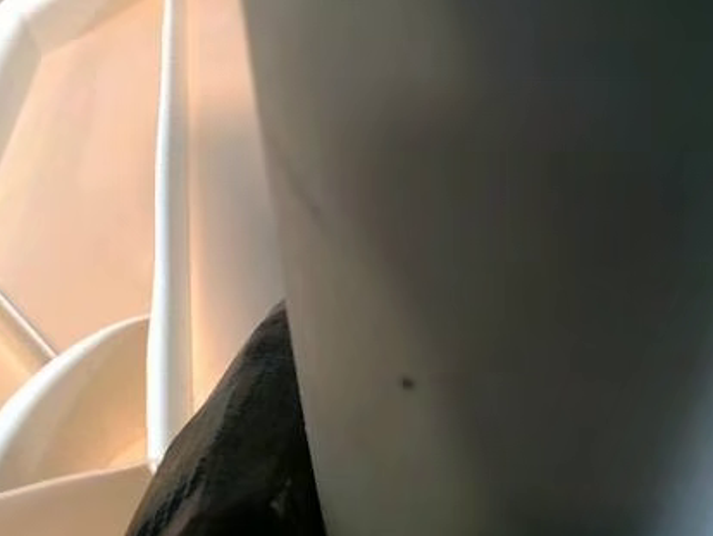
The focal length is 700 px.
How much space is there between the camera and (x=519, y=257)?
0.049 meters

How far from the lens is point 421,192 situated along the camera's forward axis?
4.9 centimetres

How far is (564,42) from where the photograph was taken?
41 millimetres

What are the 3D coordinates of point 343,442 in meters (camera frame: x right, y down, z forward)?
(-0.001, 0.014, 0.058)

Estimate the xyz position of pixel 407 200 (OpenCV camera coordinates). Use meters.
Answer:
(0.004, -0.005, 0.050)

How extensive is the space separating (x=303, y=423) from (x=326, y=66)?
0.032 m

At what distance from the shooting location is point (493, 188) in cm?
4.7

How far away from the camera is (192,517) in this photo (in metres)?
0.060

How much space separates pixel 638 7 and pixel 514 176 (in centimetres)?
1.3

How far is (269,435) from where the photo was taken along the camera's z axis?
64 mm

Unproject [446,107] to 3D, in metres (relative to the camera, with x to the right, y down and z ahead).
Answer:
(0.006, -0.011, 0.045)

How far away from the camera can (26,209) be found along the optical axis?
240mm

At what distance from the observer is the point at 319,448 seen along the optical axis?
0.061 m

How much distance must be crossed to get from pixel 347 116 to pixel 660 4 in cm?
2.2

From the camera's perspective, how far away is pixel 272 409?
0.217ft

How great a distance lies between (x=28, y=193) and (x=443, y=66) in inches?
9.27

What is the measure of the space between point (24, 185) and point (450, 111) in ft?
0.789
